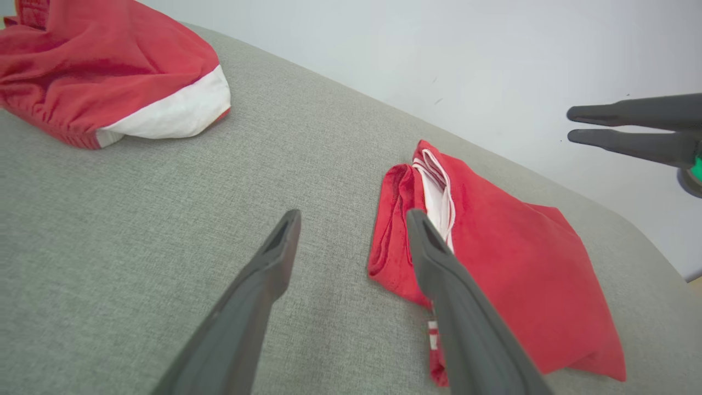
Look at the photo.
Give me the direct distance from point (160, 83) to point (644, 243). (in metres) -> I'd say 0.757 metres.
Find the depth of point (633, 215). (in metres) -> Maybe 0.746 metres.
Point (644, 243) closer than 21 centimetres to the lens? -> No
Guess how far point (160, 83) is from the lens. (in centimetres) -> 18.8 centimetres, roughly.
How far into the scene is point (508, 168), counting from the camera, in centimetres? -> It's roughly 41.7 centimetres from the lens.
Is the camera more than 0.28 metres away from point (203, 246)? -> No
